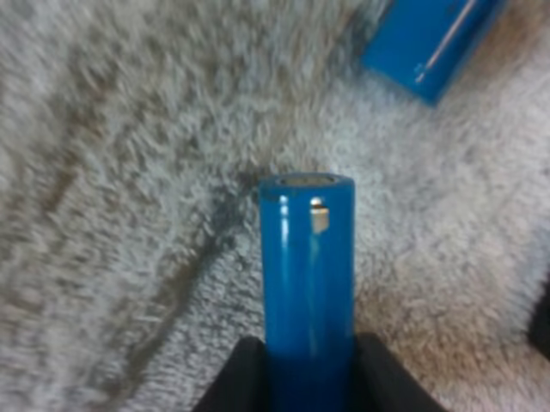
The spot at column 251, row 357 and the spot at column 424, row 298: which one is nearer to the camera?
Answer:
spot at column 251, row 357
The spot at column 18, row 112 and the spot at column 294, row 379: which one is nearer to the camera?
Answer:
spot at column 294, row 379
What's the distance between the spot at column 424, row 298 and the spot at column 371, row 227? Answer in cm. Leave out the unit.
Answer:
2.3
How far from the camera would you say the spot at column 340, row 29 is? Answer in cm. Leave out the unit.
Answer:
11.0
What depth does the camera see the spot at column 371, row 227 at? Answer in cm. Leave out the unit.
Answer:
12.2
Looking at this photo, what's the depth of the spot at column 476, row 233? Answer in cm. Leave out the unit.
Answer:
12.3
